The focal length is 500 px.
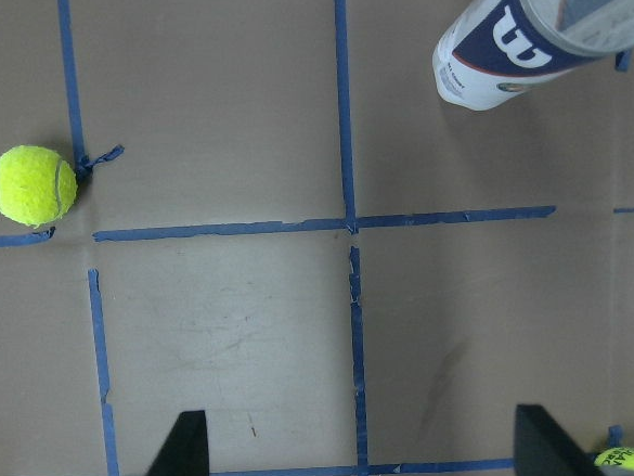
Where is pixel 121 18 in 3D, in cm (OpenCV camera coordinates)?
(-16.9, -19.0, 43.6)

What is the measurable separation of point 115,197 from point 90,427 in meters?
0.223

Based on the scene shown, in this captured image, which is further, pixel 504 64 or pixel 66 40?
pixel 66 40

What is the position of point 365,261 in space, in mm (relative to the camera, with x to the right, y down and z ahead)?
(45, 22, 460)

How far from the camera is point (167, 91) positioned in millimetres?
443

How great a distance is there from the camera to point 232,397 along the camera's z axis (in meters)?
0.476

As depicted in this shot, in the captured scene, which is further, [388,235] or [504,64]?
[388,235]

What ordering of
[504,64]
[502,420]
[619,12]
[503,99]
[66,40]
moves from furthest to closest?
[502,420] > [66,40] > [503,99] > [504,64] > [619,12]

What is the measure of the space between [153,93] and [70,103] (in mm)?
74

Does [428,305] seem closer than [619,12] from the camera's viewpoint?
No

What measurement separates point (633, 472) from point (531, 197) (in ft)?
0.825

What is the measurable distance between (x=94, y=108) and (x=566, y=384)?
0.501 meters

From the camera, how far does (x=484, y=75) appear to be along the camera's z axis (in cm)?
33.3

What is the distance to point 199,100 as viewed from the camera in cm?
44.4

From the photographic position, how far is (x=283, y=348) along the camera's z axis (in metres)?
0.470

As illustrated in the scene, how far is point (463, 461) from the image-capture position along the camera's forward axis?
48.1 cm

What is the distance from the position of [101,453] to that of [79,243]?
0.674 ft

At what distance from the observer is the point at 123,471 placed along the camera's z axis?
19.18 inches

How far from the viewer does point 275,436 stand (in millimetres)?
481

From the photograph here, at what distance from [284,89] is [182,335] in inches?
9.61

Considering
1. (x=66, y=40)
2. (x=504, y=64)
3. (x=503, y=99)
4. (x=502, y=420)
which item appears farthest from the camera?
(x=502, y=420)

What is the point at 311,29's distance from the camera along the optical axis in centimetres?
43.6

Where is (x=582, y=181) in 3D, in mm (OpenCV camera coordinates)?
(239, -51, 449)
